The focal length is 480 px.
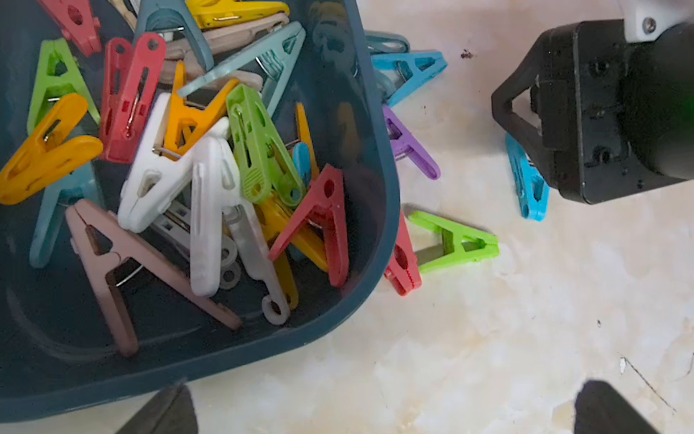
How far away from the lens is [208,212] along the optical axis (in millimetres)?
189

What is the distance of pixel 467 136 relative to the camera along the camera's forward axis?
0.886 feet

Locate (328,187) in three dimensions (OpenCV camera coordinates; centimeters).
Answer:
(-0.8, -1.4, 22.1)

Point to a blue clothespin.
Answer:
[525, 179]

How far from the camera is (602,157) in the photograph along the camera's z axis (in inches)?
7.18

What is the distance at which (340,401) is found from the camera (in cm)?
22.1

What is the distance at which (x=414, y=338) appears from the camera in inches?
9.23

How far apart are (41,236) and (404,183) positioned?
0.162 meters

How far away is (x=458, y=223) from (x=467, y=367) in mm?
66

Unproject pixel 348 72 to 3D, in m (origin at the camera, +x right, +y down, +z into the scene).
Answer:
(0.001, -0.060, 0.205)

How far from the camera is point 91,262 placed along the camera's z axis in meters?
0.193

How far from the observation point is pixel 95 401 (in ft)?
0.480

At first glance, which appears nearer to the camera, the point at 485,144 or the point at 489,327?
the point at 489,327

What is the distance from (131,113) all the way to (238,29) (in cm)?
6.8

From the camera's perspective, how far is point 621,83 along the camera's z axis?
0.584 feet

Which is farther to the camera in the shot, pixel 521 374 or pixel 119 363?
pixel 521 374

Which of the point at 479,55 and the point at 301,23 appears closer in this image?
the point at 301,23

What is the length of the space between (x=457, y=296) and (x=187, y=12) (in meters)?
0.184
